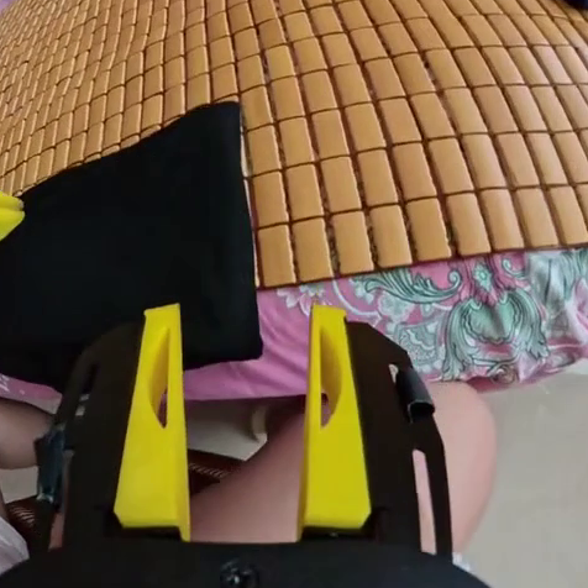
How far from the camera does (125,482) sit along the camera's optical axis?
0.058 m

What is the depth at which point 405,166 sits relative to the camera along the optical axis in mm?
243

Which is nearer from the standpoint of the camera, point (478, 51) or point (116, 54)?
point (478, 51)

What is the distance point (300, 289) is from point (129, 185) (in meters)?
0.185

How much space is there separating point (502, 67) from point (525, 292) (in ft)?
0.626

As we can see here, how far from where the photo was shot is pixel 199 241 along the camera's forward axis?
261 mm

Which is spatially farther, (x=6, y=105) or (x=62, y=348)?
(x=6, y=105)

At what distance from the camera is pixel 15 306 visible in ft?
0.954

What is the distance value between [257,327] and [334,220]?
9.5cm

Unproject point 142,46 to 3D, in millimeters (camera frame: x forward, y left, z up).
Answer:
(336, 173, 307)

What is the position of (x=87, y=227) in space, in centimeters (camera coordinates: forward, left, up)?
(28.8, 19.4, 6.5)

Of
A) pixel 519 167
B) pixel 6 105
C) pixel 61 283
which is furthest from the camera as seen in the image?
pixel 6 105

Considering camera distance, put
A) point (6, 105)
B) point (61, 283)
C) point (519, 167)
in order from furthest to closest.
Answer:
1. point (6, 105)
2. point (61, 283)
3. point (519, 167)

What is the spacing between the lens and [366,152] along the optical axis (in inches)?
9.90

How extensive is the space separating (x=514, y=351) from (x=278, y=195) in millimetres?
213

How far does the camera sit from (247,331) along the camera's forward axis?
0.249 metres

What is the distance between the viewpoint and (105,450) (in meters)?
0.063

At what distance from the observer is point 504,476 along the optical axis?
26.27 inches

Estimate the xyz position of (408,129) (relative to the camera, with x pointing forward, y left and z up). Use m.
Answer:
(0.246, -0.090, 0.126)

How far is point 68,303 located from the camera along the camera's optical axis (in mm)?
280

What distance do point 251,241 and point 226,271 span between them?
0.029m

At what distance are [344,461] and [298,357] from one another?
19.4 centimetres

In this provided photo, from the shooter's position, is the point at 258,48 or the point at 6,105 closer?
the point at 258,48
